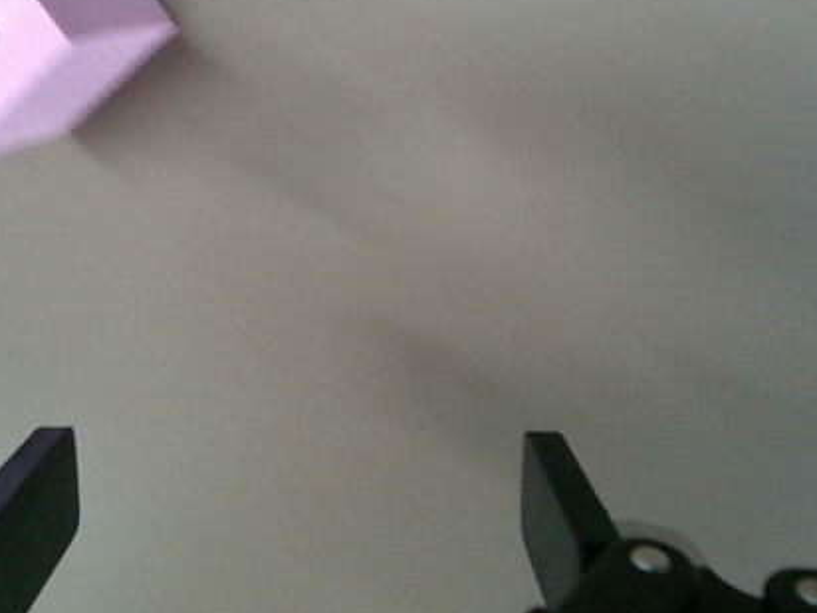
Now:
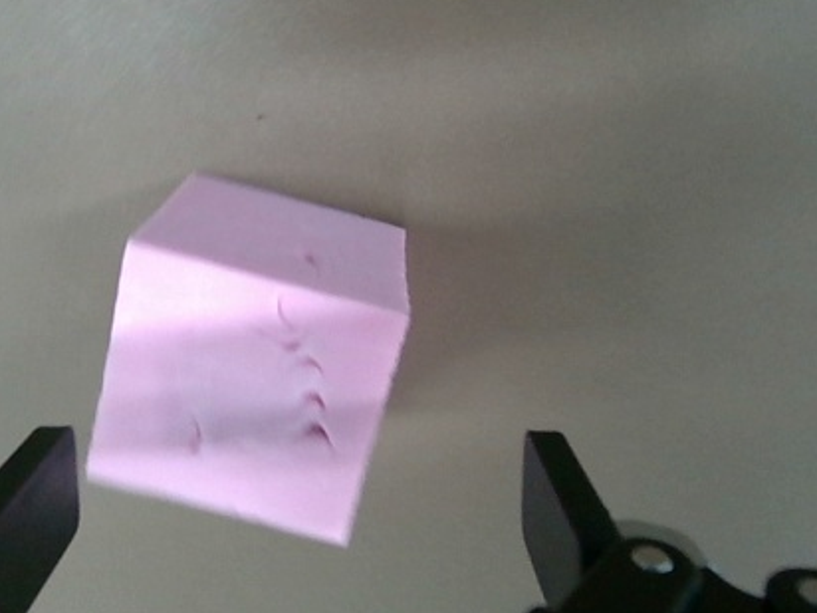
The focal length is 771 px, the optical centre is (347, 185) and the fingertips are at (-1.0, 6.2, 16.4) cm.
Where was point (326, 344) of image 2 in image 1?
[7, 22]
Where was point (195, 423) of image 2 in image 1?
out of view
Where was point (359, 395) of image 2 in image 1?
[7, 73]
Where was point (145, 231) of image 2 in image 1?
out of view
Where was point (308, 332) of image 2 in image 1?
out of view
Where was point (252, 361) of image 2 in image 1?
out of view
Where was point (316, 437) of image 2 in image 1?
out of view
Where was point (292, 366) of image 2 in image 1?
out of view
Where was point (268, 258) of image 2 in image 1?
out of view
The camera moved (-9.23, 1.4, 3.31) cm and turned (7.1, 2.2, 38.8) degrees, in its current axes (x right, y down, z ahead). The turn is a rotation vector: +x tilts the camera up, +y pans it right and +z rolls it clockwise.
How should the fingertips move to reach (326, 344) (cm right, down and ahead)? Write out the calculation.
Match in image 1: (7, 22)
Lens distortion: small
Corrected for the turn = (7, 22) rotated by (-7.1, -2.2, -38.8) degrees = (-24, 372)
Shift in x = -24 - 326 = -350 px
Pixels from centre = -24 - 347 = -371 px
Depth = (focal length × move right - pixels from centre × move ahead) / shift = (771 × (-9.23) - (-371) × 3.31) / (-350) = (-7116.33 - (-1228.01)) / (-350) = -5888.32 / (-350) = 16.8 cm
Right of the camera = (x - centre x) × depth / focal length = (326 - 347) × 16.8 / 771 = -0.5 cm
Down from the camera = (y - centre y) × depth / focal length = (344 - 185) × 16.8 / 771 = 3.5 cm
From the fingertips = (right, down, depth) - fingertips = (-0.5, 3.5, 16.8) - (-1.0, 6.2, 16.4) = (0.5, -2.7, 0.4) cm
If I closed now, would that point be between the fingertips? no
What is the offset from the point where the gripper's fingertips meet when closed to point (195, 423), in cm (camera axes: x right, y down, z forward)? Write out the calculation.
Match in image 1: out of view, so can't triangulate
Depth by eye ≈ 17.3 cm
Right of the camera = (x - centre x) × depth / focal length = (195 - 347) × 17.3 / 771 = -3.4 cm
Down from the camera = (y - centre y) × depth / focal length = (423 - 185) × 17.3 / 771 = 5.3 cm
From the fingertips = (right, down, depth) - fingertips = (-3.4, 5.3, 17.3) - (-1.0, 6.2, 16.4) = (-2.4, -0.9, 0.9) cm
If I closed now, would that point be between the fingertips? maybe
